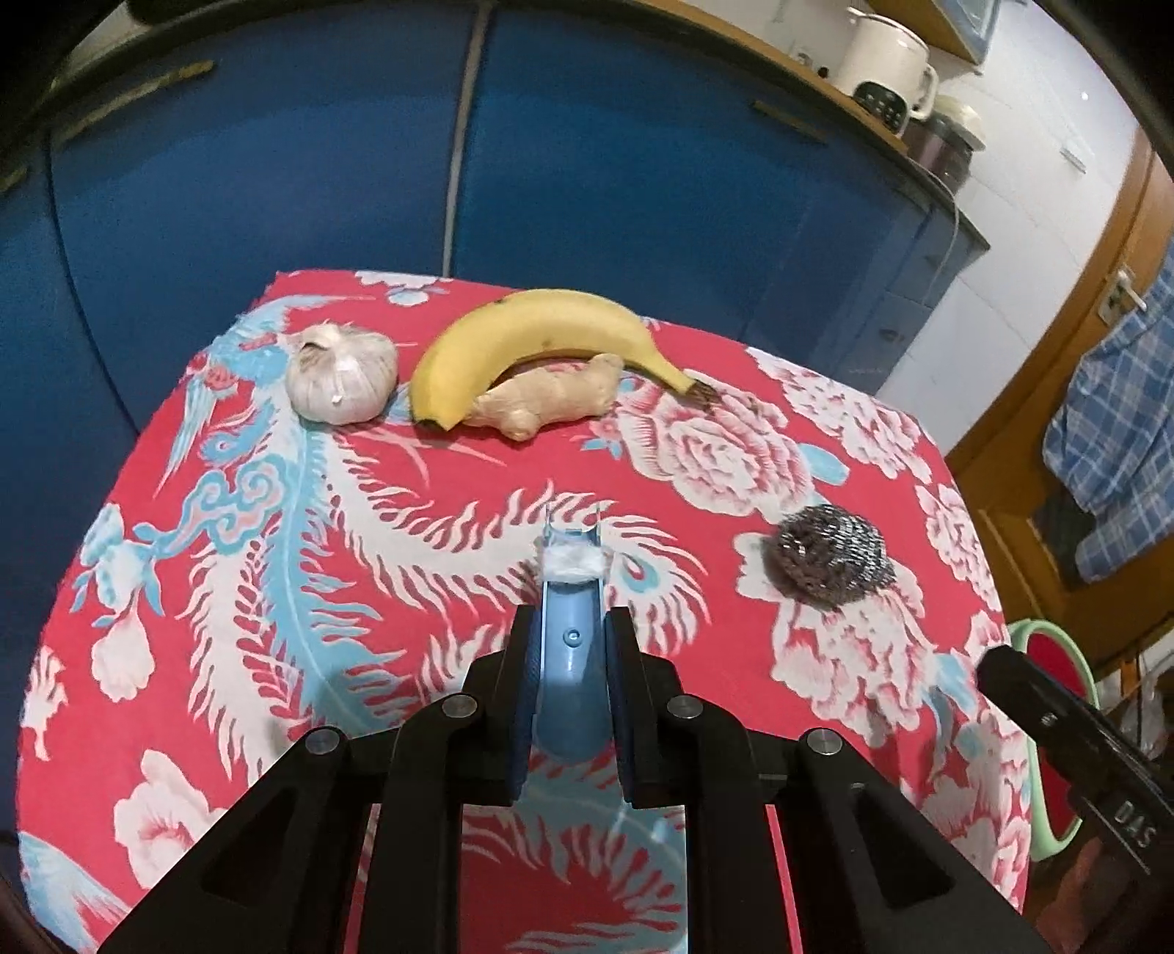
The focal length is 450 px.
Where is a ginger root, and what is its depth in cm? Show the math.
Location: (536, 398)
Edges: (535, 368), (553, 422)
Span in the image = √((553 − 535)² + (422 − 368)²) = 57 px
Physical span ≈ 2.6 cm
Depth = focal length × physical span ÷ span in the image = 450 × 2.6 ÷ 57 = 20.5 cm
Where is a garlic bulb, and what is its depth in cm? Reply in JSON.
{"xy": [340, 376], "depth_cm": 16.7}
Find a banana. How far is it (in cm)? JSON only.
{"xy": [544, 323], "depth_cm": 22.2}
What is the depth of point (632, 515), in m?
0.19
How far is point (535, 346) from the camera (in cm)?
22.4
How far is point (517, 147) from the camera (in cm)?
30.8
